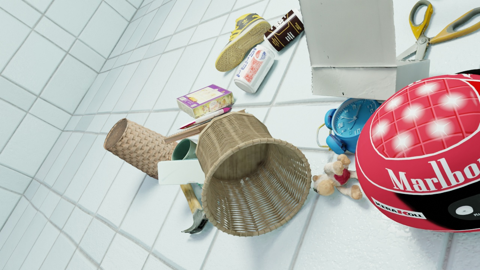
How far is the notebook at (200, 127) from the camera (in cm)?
100.6
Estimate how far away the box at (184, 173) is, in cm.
92.3
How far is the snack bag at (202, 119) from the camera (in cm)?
105.0
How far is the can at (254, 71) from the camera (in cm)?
105.6
